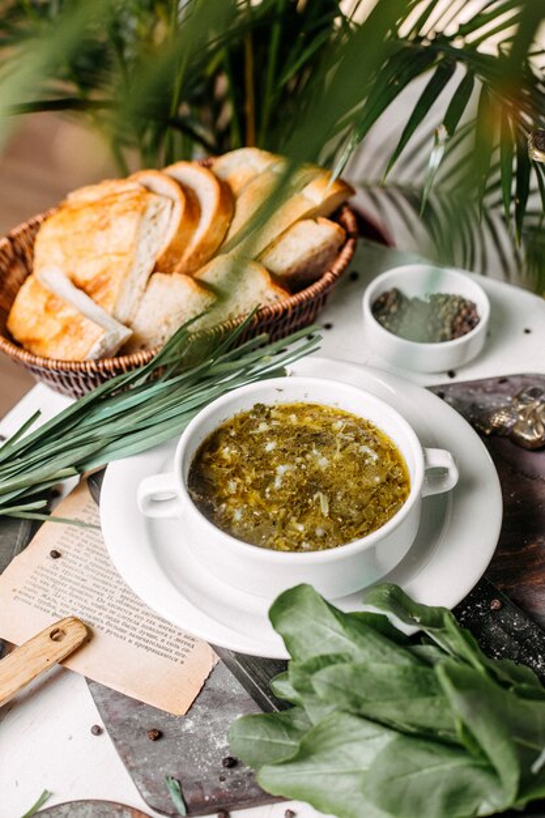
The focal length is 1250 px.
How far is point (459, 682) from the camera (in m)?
0.545
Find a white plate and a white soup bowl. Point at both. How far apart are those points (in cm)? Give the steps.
White plate: pixel (242, 613), depth ~ 64.5 cm
White soup bowl: pixel (297, 565), depth ~ 62.4 cm
Gap in the image plane ~ 3.9 cm
Depth gap = 64.5 - 62.4 = 2.1 cm
Distance = sqrt(gap in the image plane**2 + depth gap**2) = sqrt(3.9**2 + 2.1**2) = 4.4 cm
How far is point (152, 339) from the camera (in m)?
0.840
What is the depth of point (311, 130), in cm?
34.1
